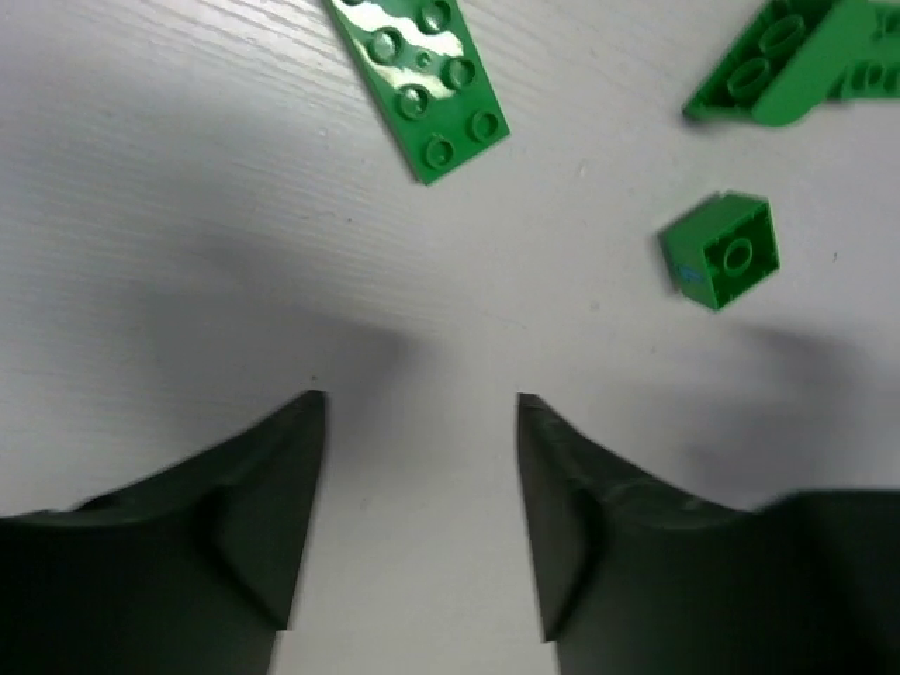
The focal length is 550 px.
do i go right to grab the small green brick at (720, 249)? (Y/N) Y
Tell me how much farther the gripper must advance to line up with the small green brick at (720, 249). I'd say 7.5 centimeters.
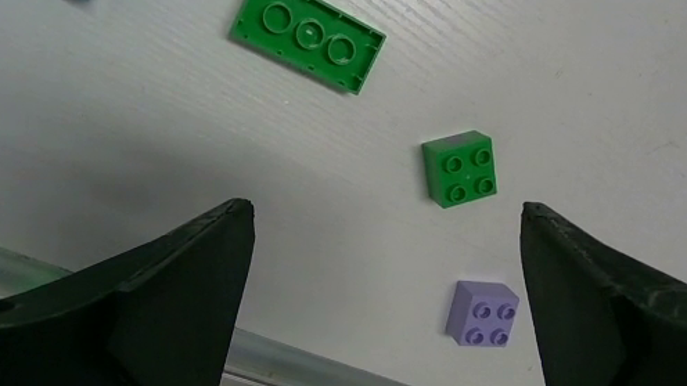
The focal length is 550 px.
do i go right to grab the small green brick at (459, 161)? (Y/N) Y
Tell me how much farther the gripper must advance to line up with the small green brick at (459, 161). I'd say 8.9 centimeters.
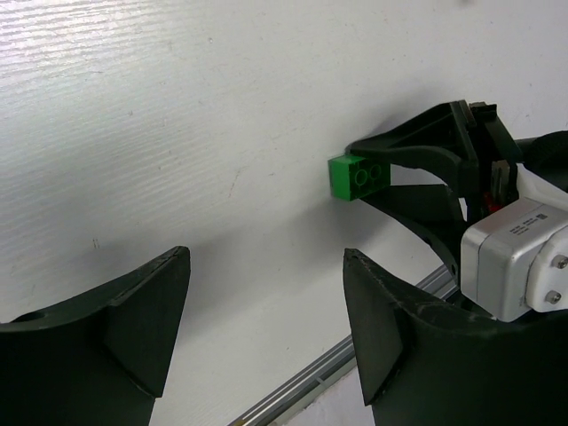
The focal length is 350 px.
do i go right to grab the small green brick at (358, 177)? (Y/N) Y
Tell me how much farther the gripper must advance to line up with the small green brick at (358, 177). I'd say 11.7 centimeters.
